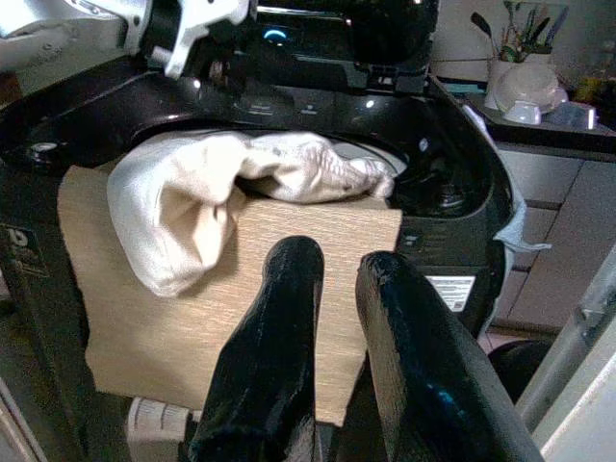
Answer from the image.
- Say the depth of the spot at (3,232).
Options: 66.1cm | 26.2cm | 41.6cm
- 41.6cm
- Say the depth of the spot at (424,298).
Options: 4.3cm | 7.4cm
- 7.4cm
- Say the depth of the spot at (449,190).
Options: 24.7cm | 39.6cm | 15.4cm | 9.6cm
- 39.6cm
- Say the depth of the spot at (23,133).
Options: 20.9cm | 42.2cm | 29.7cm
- 42.2cm
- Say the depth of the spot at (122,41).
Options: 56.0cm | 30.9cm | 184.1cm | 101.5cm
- 30.9cm
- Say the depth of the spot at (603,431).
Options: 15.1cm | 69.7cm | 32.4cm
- 32.4cm
